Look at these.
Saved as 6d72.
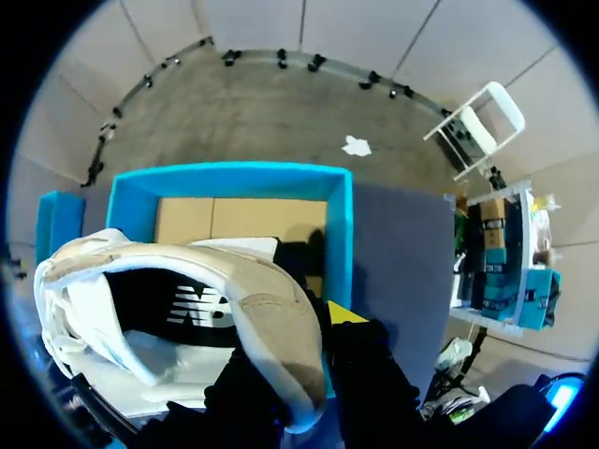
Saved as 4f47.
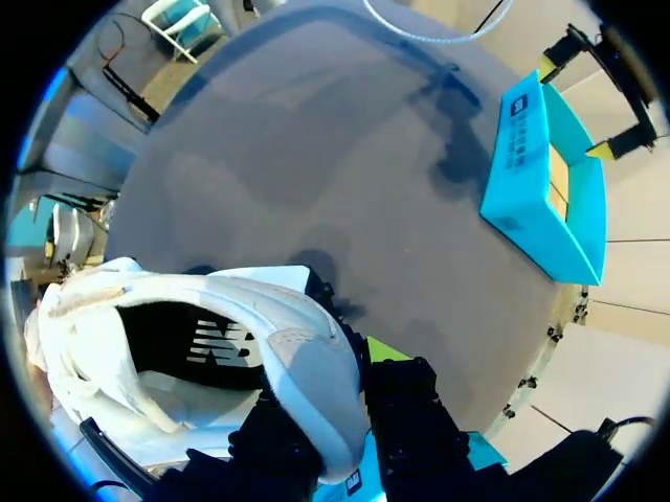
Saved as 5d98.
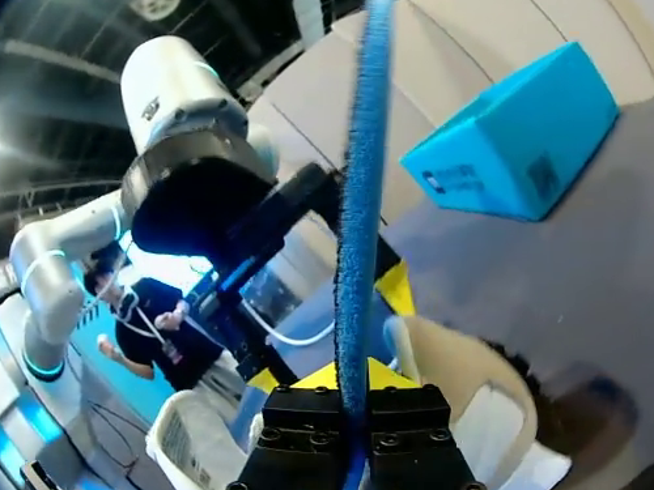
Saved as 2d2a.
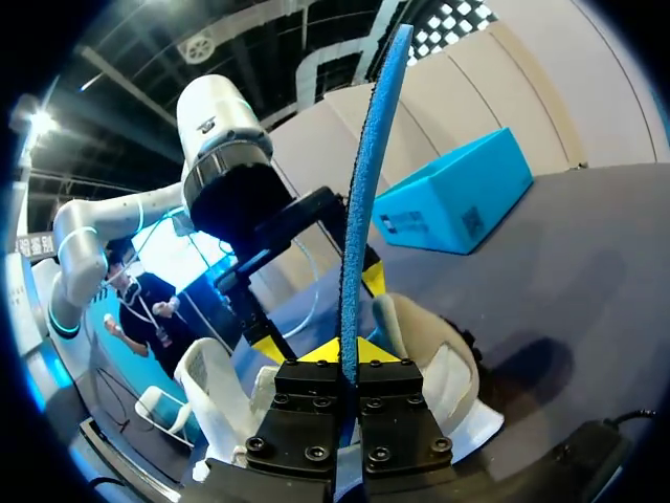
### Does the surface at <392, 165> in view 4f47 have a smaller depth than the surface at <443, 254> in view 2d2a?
yes

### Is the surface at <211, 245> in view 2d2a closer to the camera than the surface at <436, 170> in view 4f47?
no

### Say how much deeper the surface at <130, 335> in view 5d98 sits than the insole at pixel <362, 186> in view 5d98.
approximately 40.4 inches

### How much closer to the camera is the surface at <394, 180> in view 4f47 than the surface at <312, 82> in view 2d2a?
130.6 inches

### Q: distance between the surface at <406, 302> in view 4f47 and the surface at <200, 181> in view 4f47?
approximately 14.4 inches

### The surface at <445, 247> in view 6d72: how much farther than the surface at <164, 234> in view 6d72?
approximately 2.7 inches

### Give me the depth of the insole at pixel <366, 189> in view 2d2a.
approximately 2.7 inches

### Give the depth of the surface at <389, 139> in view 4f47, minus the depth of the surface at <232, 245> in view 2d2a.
5.2 inches

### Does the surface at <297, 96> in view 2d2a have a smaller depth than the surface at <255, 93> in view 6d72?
no

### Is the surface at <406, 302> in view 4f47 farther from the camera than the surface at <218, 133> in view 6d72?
no

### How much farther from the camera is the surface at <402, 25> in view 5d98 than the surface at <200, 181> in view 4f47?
47.2 inches

